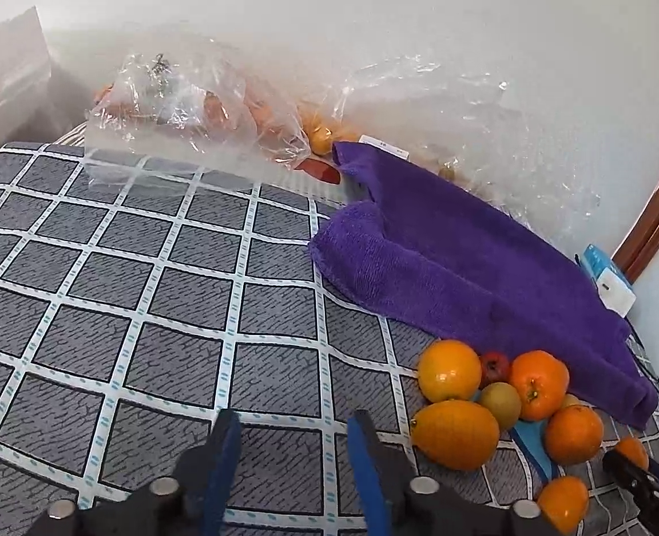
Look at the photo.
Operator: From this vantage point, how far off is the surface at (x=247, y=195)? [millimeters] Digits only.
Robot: 237
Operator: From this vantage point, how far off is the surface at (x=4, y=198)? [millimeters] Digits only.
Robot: 150
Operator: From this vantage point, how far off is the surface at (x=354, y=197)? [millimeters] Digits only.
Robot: 323
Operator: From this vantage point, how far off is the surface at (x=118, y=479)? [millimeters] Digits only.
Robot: 83
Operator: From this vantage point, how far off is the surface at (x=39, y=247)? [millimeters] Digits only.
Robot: 141
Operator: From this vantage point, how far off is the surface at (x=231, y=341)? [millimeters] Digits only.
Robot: 147
